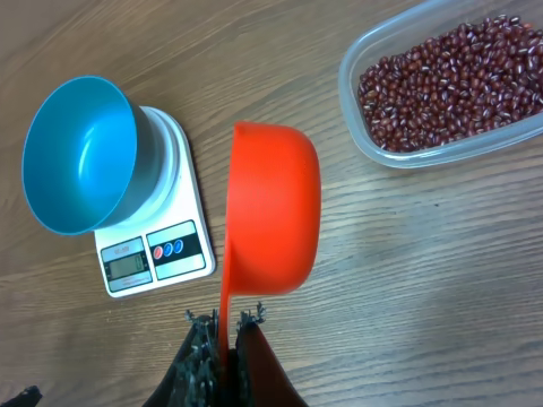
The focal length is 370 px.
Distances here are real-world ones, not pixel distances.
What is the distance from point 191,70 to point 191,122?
0.067m

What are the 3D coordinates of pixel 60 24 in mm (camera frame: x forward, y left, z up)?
(542, 331, 283)

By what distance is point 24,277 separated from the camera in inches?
20.12

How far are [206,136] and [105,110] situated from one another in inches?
4.71

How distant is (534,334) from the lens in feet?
0.994

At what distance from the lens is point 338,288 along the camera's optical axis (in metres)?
0.357

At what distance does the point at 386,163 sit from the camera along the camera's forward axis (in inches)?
11.37

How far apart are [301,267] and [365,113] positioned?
0.251 m

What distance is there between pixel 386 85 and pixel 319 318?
220mm

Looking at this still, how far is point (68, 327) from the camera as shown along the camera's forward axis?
1.542 ft

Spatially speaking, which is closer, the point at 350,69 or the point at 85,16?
the point at 350,69

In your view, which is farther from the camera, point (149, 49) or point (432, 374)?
point (149, 49)

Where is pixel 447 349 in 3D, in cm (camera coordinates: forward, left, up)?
(32.1, -14.6, -12.3)

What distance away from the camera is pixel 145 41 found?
47.7 centimetres

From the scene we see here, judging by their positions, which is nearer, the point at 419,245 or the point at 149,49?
the point at 419,245

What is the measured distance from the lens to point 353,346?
0.346 meters

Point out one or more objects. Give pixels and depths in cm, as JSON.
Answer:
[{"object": "orange scoop", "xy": [273, 209], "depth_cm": 9.0}]

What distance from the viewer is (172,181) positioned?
0.398 meters
